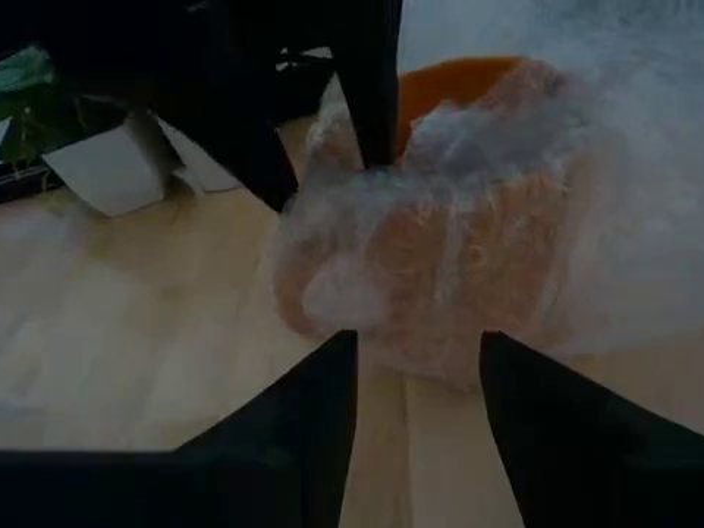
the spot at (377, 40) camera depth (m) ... 0.12
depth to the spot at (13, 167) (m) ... 0.45
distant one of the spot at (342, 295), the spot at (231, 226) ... spot at (231, 226)
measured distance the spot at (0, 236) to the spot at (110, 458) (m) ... 0.51
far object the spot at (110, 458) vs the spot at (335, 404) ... spot at (335, 404)
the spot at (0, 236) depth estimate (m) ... 0.45
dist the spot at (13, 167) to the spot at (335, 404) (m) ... 0.50
